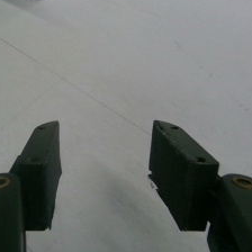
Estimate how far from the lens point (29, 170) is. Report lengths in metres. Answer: About 0.068 metres.
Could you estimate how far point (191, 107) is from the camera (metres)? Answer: About 0.173 metres.
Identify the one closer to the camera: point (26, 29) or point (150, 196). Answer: Point (150, 196).
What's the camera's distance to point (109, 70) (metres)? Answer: About 0.186 metres.
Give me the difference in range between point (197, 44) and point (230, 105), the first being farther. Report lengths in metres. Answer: About 0.031 metres.
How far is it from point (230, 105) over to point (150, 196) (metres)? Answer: About 0.087 metres.
